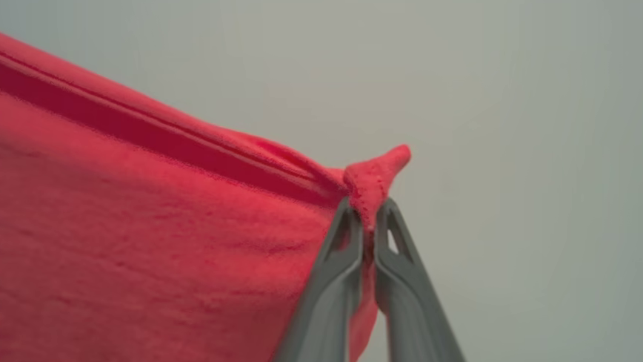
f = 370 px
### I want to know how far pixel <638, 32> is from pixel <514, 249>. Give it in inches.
I get 10.0in.

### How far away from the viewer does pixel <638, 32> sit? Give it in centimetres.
Looks like 32.8cm.

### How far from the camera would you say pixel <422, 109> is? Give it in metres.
Depth: 0.329m.

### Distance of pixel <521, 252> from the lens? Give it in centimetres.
Maybe 34.1cm.

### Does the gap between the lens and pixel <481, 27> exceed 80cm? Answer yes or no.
no

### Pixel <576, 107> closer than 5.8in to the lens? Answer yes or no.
no

